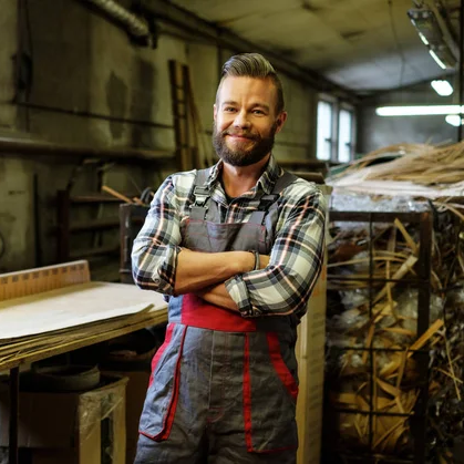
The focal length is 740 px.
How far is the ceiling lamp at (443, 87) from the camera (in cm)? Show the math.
Edge pixels: (431, 87), (452, 87)
Physical size ≈ 23.3 cm
Apparent size = 452 − 431 = 21 px
Depth = focal length × physical size / apparent size = 740 × 23.3 / 21 = 821.0 cm
